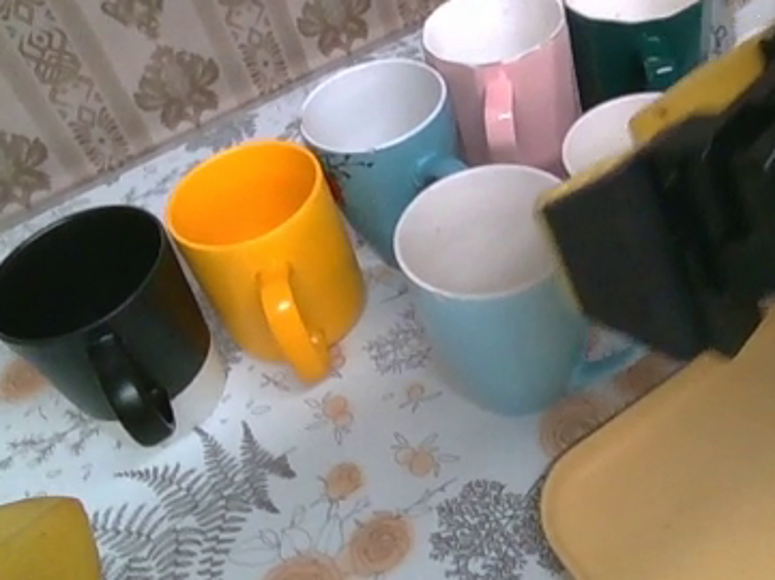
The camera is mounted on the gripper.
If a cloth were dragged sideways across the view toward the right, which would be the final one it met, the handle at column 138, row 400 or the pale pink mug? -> the pale pink mug
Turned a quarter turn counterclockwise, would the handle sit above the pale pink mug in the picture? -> no
